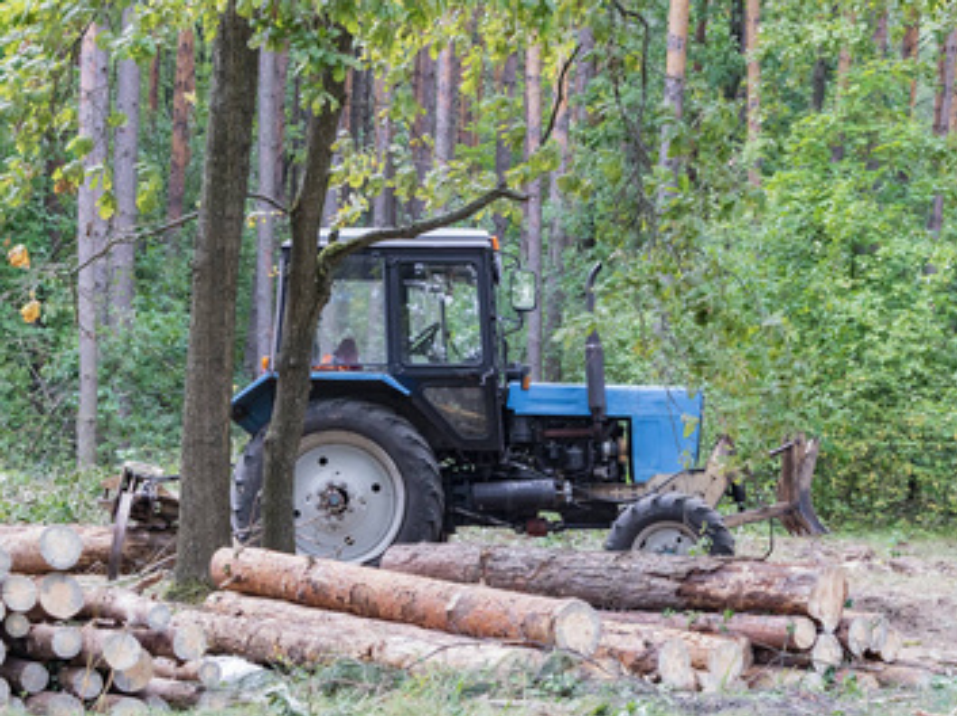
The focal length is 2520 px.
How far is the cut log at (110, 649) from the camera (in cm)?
1127.3
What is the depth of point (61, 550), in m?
12.31
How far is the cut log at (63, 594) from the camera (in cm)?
1192.2
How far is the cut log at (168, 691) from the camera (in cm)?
1153.1
